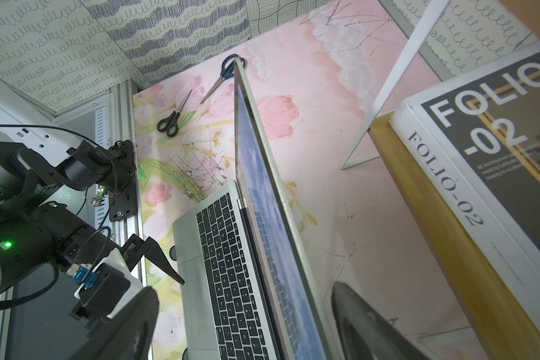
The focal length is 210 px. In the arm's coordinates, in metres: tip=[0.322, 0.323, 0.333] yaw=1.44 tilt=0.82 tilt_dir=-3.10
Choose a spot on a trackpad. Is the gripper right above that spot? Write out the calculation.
Trackpad: pixel (199, 322)
Going straight down, the gripper lands at: (274, 268)
Error right in the image ≈ -0.120 m
Error up in the image ≈ -0.075 m
Image right, in the arm's axes = (cos(yaw), sin(yaw)) = (cos(1.44), sin(1.44)) = (0.130, 0.991)
Image up, in the arm's axes = (-sin(yaw), cos(yaw)) = (-0.991, 0.130)
Move = error right * image right + error up * image up = -0.120 * (0.130, 0.991) + (-0.075) * (-0.991, 0.130) = (0.059, -0.129) m
New position = tip + move = (0.322, 0.323) + (0.059, -0.129) = (0.381, 0.194) m
Distance to move = sqrt(0.059^2 + (-0.129)^2) = 0.142 m
Lined up (within 0.02 m)? 0.142 >= 0.02, so no
